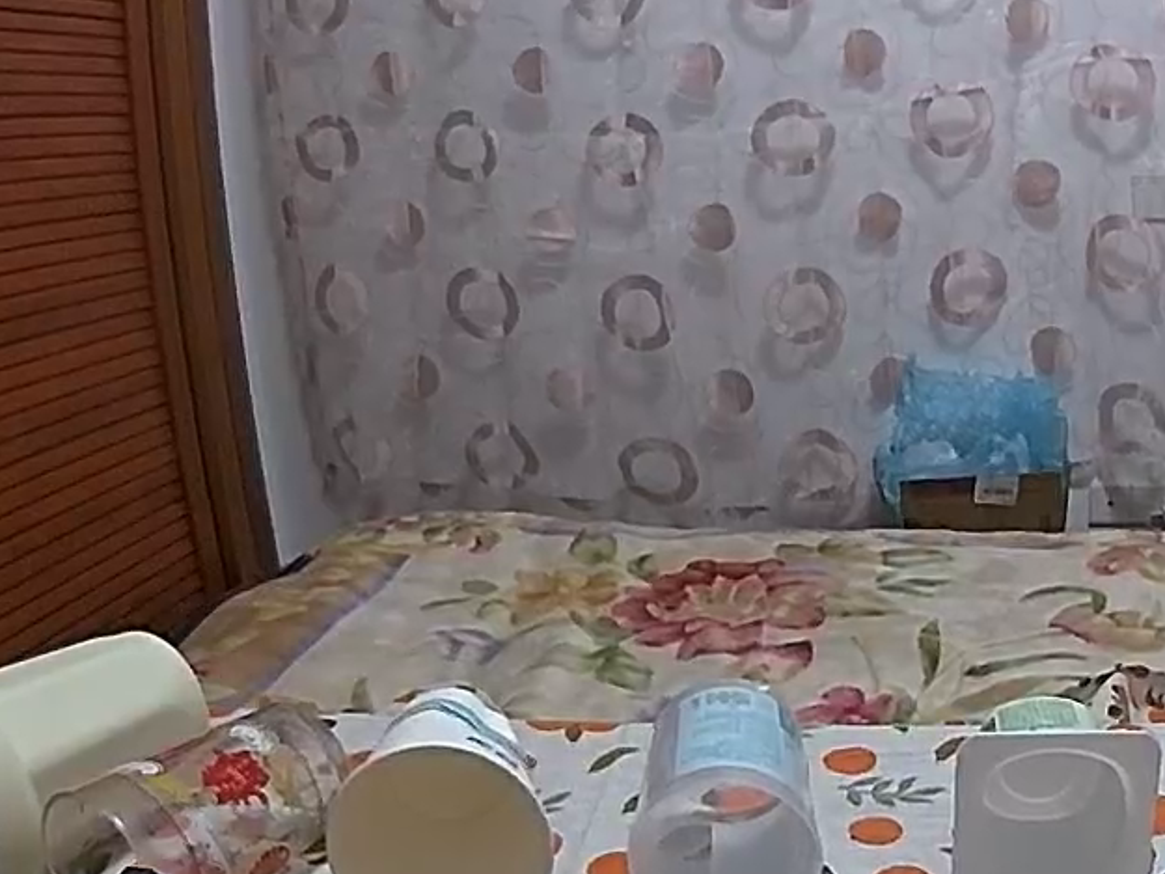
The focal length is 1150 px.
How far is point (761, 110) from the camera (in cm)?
207.0
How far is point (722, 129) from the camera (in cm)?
209.7
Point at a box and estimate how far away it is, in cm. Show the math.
Pixel: (942, 496)
Edges: (901, 500), (1067, 500)
Size in the image = 1067 − 901 = 166 px
Real size ≈ 30.5 cm
Depth = focal length × real size / size in the image = 1150 × 30.5 / 166 = 211.3 cm
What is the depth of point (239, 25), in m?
2.193
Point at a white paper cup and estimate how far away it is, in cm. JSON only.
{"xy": [435, 833], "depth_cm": 34.5}
